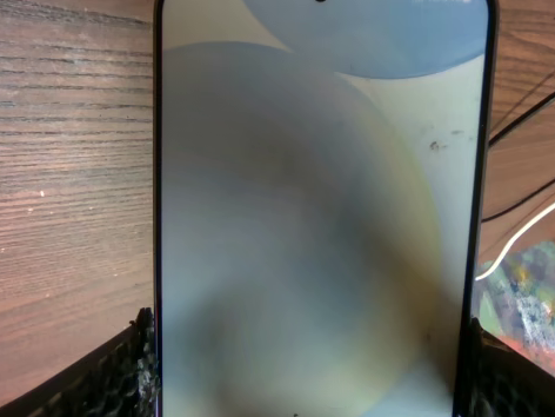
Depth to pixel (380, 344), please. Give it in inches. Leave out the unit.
3.2

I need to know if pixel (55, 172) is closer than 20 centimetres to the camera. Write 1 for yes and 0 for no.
1

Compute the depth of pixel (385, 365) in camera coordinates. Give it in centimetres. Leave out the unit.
8.3

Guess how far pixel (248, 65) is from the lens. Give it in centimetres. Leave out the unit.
7.1

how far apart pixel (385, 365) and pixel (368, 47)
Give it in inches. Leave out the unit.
2.6

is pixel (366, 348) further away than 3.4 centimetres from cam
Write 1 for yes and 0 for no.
1

